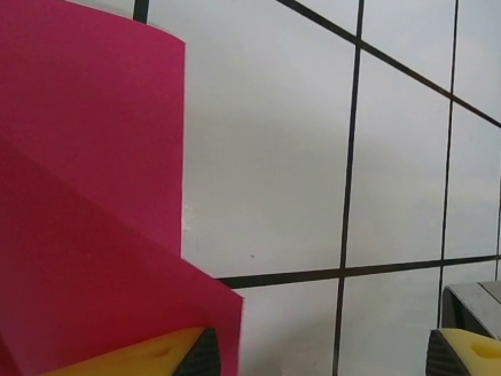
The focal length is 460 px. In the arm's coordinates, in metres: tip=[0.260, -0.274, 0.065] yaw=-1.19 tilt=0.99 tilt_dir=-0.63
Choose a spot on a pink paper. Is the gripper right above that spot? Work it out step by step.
Pink paper: at (70, 273)
Spot straight below the gripper: (166, 304)
Error right in the image ≈ -0.031 m
Error up in the image ≈ 0.014 m
Image right, in the arm's axes = (cos(yaw), sin(yaw)) = (cos(-1.19), sin(-1.19)) = (0.372, -0.928)
Image up, in the arm's axes = (-sin(yaw), cos(yaw)) = (0.928, 0.372)
Move = error right * image right + error up * image up = -0.031 * (0.372, -0.928) + 0.014 * (0.928, 0.372) = (0.001, 0.034) m
New position = tip + move = (0.260, -0.274) + (0.001, 0.034) = (0.261, -0.240) m
Length of the move = sqrt(0.001^2 + 0.034^2) = 0.034 m
Lined up (within 0.02 m)? 0.034 >= 0.02, so no
